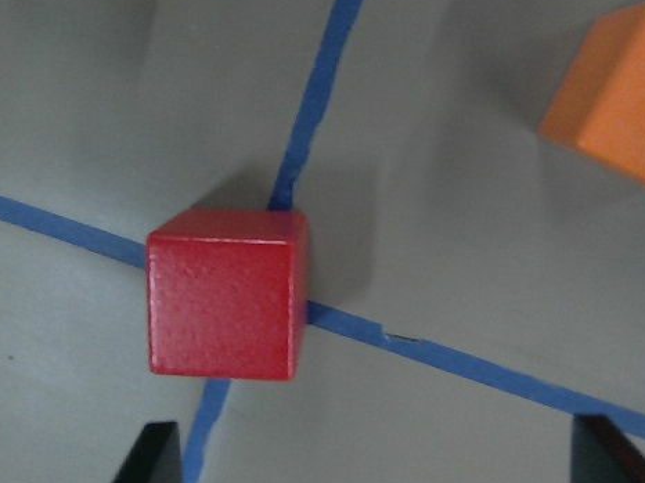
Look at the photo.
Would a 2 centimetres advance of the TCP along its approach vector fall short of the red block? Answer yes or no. yes
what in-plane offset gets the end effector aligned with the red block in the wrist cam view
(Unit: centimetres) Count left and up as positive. [4.4, 3.0]
